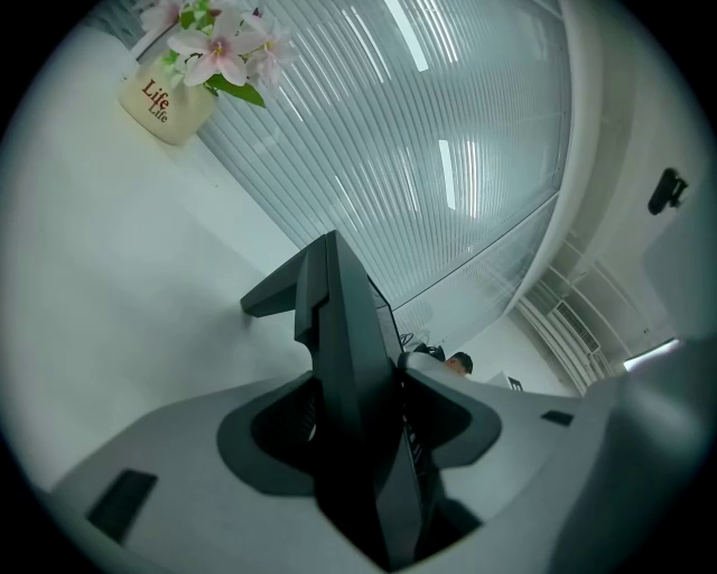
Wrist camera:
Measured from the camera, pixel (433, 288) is 777 mm away.
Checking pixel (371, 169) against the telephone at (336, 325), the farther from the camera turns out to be pixel (371, 169).
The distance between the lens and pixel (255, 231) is 241 mm.
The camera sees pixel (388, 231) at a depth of 479 mm.
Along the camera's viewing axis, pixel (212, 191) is 166 mm out.
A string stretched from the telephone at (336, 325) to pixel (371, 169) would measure 384 mm.
